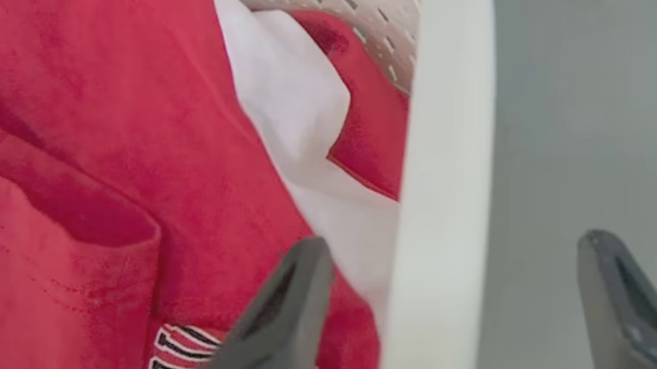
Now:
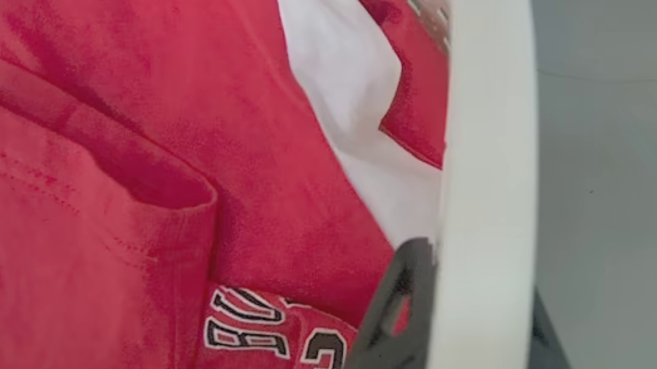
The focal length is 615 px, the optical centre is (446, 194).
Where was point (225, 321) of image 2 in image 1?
[171, 361]
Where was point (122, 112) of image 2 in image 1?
[56, 145]
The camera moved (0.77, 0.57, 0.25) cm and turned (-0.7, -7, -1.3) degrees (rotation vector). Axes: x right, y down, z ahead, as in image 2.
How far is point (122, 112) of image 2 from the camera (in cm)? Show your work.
Match in image 1: (56, 145)
Lens distortion: small
Without the rotation = (56, 145) rotated by (0.7, 7, 1.3) degrees = (155, 133)
Shift in x = 155 - 122 = 33 px
Pixels from centre = 155 - 446 = -291 px
Depth = (focal length · move right - pixels from centre · move ahead) / shift = (615 · 0.77 - (-291) · 0.25) / 33 = (473.55 - (-72.75)) / 33 = 546.3 / 33 = 16.6 cm
